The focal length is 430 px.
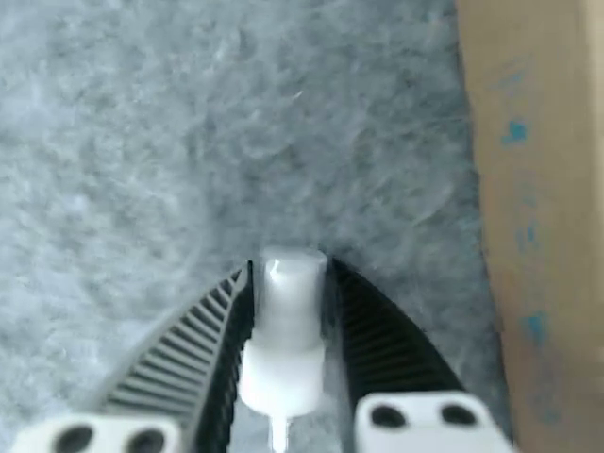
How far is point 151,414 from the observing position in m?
0.079

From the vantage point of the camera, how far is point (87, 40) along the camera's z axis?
0.373ft

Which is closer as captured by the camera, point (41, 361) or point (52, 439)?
point (52, 439)

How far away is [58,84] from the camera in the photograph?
0.382ft

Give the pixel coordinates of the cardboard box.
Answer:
[528, 188]

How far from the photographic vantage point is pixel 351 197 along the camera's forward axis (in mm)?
123

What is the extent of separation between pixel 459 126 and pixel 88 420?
0.362 ft

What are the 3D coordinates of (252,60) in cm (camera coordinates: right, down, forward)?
(-1.3, -4.5, 11.3)

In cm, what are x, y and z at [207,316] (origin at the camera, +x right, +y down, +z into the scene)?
(-2.3, 2.2, 10.5)

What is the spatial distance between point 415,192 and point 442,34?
0.042m

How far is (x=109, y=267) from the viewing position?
0.129 metres

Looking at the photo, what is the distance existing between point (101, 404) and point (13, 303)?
0.074 m

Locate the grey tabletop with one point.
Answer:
(142, 113)

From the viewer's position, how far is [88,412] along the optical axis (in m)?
0.078

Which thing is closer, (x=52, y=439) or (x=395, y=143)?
(x=52, y=439)

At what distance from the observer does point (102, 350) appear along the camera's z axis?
0.136 metres

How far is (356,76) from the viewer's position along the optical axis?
4.50 inches
